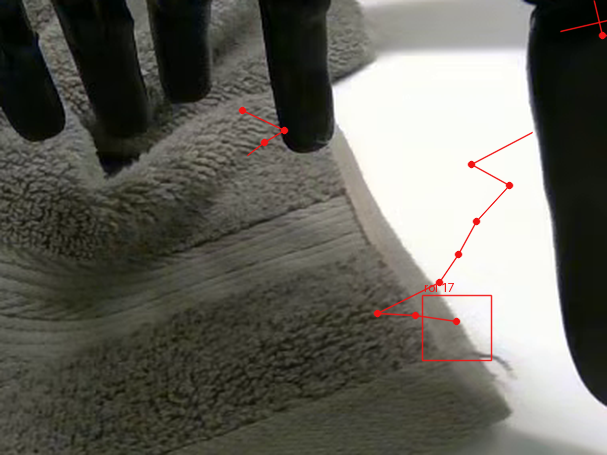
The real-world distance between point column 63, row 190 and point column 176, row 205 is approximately 33 millimeters.
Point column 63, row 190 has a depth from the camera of 187 millimeters.
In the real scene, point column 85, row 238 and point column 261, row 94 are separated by 86 millimeters, point to point.
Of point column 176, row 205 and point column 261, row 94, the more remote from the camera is point column 261, row 94.
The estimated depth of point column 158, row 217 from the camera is 194 millimeters.
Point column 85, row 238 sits 187 millimeters from the camera.
